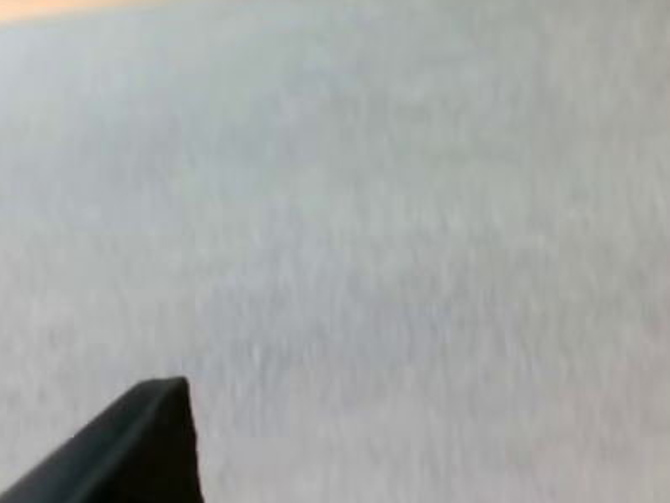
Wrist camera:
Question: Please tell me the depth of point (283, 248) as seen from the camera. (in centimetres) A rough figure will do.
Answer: 53 centimetres.

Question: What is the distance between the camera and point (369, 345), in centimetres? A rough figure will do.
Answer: 47 centimetres.

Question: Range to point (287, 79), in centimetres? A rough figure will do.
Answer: 64 centimetres.

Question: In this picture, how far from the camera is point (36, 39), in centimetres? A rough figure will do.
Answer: 74 centimetres.

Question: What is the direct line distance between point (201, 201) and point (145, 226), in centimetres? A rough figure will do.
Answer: 3 centimetres.

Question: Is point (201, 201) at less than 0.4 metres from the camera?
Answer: No.

